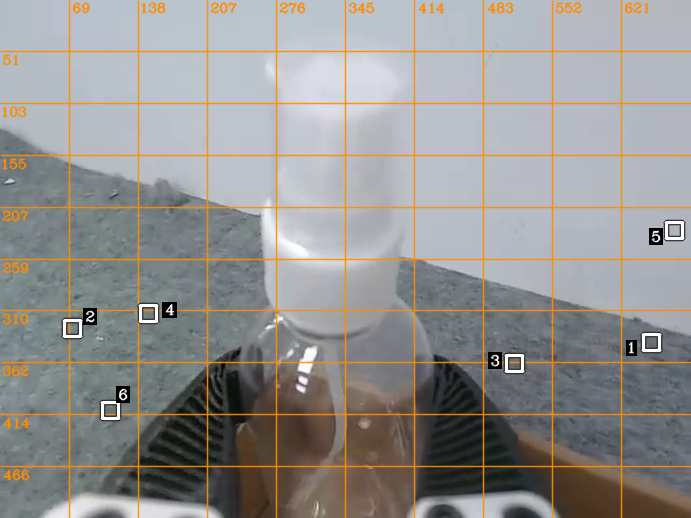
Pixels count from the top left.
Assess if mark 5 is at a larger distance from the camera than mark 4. nope
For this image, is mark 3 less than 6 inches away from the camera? nope
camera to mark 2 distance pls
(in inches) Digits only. 11.1
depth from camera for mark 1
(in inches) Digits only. 10.7
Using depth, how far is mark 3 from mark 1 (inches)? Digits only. 3.2
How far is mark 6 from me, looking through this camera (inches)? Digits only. 9.3
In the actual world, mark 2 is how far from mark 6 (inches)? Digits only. 2.9
